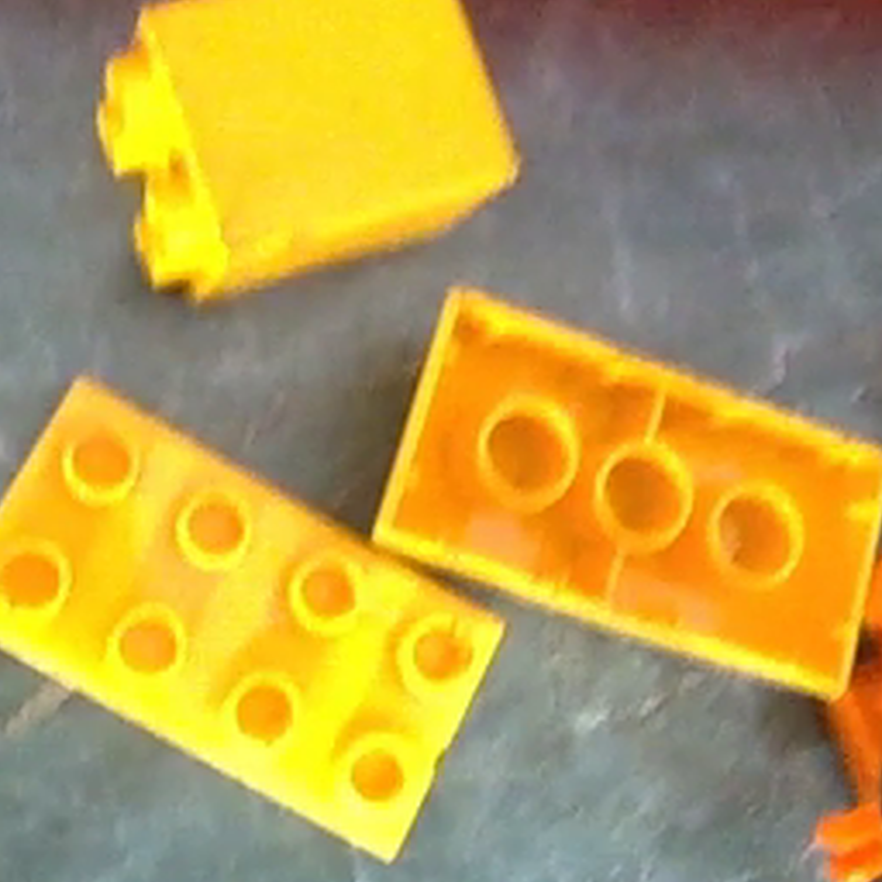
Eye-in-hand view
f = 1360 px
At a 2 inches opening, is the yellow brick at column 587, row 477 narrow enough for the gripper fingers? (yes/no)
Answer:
yes
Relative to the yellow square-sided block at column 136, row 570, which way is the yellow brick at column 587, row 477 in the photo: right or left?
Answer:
right
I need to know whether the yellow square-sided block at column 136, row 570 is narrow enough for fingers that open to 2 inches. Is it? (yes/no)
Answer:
yes
